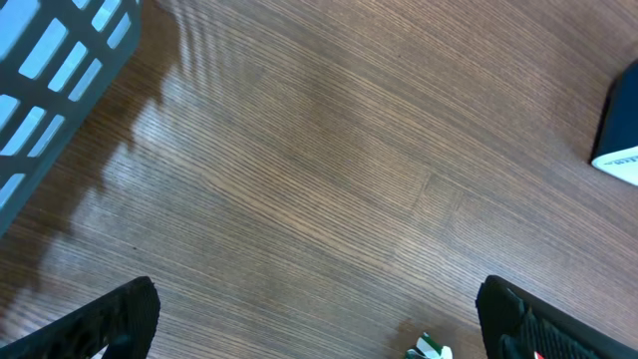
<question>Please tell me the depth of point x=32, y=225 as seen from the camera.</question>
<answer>21.3 centimeters.</answer>
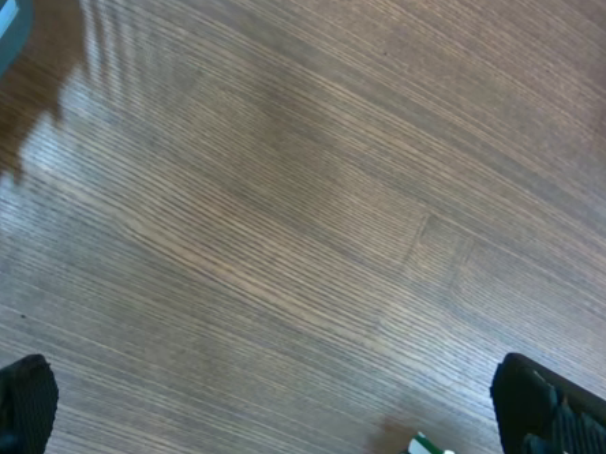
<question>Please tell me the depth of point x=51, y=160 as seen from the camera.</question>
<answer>22.6 centimeters.</answer>
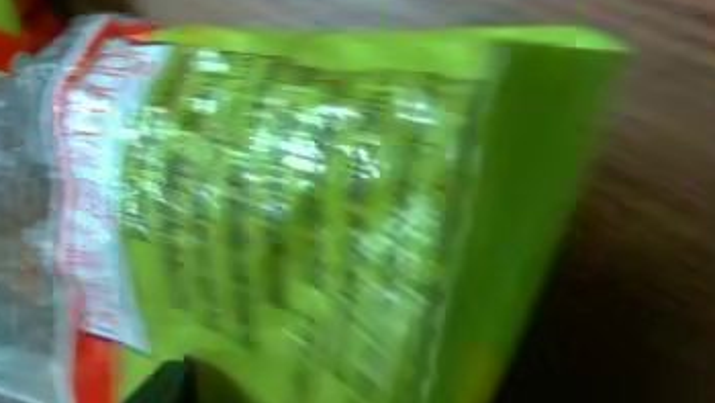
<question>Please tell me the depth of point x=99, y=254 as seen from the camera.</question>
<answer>8.8 centimeters.</answer>
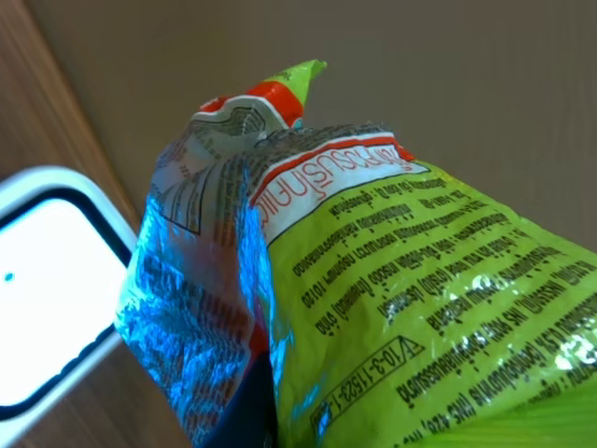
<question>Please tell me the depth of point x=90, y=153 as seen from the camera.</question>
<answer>28.5 centimeters.</answer>
